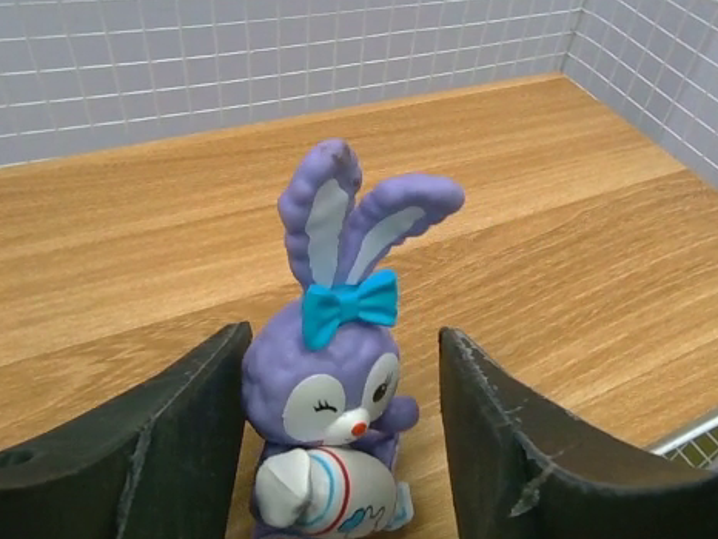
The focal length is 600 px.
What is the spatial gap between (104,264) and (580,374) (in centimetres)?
15.7

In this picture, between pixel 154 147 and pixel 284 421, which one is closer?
pixel 284 421

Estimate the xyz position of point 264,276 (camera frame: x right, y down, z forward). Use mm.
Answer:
(-31, 2, 202)

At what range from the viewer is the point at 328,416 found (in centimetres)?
12.0

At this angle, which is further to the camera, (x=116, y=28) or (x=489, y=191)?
(x=489, y=191)

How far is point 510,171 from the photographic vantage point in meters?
0.255

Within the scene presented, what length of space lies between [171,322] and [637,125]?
24.0 centimetres

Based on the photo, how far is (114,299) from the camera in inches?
7.48

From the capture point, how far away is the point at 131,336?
0.181 metres

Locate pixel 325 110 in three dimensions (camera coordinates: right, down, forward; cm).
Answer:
(-1.5, -7.4, 27.6)

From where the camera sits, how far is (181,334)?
183mm

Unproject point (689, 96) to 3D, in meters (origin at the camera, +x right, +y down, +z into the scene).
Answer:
(0.408, -0.214, 0.714)

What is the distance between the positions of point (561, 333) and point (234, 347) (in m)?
0.114

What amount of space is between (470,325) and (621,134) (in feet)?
0.501

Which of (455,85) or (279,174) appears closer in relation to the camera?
(279,174)

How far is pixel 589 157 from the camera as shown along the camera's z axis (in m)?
0.268

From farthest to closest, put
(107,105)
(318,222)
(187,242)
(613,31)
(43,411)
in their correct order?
(613,31)
(107,105)
(187,242)
(43,411)
(318,222)

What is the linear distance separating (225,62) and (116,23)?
43 mm

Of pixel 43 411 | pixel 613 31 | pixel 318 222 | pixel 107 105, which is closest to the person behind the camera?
pixel 318 222

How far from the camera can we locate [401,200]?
11.4 centimetres

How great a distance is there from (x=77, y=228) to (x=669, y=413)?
201 mm

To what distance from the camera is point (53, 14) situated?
206 mm

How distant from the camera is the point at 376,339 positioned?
123mm
